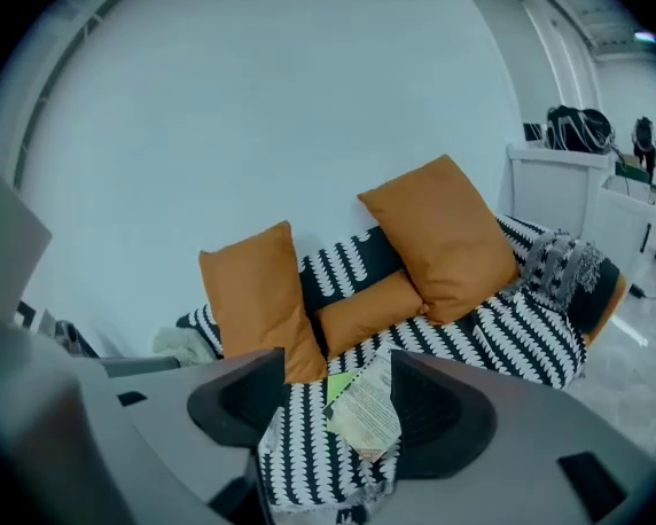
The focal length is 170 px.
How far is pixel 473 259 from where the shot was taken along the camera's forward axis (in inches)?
16.69

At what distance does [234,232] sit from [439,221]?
717 millimetres

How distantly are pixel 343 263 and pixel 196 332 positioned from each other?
74.3 centimetres

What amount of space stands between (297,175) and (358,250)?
1.122 feet

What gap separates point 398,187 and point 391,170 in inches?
4.38

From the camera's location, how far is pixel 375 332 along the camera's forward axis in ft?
1.74

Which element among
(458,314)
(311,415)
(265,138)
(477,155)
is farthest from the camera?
(477,155)

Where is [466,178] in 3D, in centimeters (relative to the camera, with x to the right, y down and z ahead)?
(47.5, -29.7, 46.4)

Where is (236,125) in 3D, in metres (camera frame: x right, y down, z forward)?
(-0.320, -0.475, 0.474)

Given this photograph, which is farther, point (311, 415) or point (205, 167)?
point (205, 167)

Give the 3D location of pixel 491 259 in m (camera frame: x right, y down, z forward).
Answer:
(0.507, -0.012, 0.412)

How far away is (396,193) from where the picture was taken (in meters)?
0.52

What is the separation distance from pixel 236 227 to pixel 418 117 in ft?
2.67

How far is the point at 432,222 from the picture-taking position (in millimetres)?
469

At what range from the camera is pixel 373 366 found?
1.280 ft

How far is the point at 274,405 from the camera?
0.07 metres

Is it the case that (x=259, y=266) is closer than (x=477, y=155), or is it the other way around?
(x=259, y=266)

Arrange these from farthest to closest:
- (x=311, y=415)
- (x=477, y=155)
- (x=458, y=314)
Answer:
(x=477, y=155) → (x=458, y=314) → (x=311, y=415)

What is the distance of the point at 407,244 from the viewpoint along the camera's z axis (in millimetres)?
500

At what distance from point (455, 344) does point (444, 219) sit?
372 mm

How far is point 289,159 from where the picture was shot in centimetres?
54.3

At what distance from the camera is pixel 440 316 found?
45.6cm

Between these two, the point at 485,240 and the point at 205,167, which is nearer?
the point at 485,240
